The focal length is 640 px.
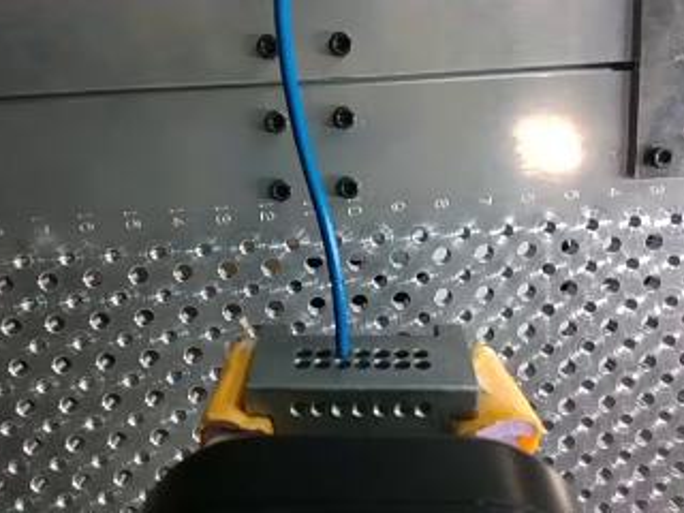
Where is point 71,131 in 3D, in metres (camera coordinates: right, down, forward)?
(-0.117, -0.054, 0.283)

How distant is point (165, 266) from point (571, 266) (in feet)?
0.62

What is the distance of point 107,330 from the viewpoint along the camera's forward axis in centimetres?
30.0

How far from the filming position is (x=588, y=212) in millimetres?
299

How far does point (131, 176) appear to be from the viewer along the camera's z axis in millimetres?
287

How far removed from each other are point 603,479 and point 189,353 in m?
0.22

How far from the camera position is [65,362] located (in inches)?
12.07

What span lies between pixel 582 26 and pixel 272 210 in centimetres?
15.8

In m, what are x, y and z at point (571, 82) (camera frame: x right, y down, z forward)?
(0.102, -0.077, 0.287)

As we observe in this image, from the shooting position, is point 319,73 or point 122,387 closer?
point 319,73

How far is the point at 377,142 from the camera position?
28.9 cm

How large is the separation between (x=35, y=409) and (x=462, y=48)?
0.26 metres

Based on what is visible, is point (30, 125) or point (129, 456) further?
point (129, 456)

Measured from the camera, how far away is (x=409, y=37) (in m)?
0.28

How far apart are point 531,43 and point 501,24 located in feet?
0.05

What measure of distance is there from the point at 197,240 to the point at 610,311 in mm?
199

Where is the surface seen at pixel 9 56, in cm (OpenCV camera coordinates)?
(-13.9, -8.4, 27.6)

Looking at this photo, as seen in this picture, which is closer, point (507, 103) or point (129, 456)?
point (507, 103)

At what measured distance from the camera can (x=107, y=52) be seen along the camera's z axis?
277 millimetres

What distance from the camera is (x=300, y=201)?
0.29 metres

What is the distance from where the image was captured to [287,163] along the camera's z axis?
0.29m
